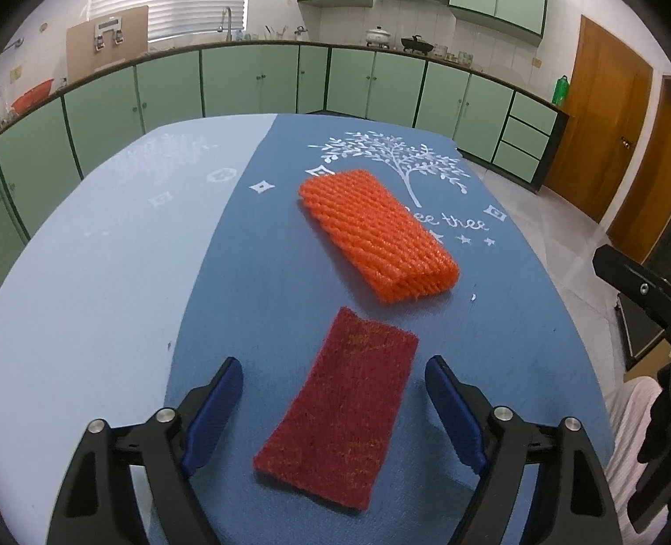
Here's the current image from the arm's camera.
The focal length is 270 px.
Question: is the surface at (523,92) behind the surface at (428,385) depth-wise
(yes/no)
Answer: Yes

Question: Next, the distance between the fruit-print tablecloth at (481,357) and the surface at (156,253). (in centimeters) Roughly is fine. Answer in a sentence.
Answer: This photo doesn't show any fruit-print tablecloth.

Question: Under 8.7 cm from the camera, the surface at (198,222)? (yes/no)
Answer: No

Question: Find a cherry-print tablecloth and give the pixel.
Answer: There isn't a cherry-print tablecloth in this view.

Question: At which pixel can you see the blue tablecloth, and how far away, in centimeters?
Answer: (255,268), 16 cm

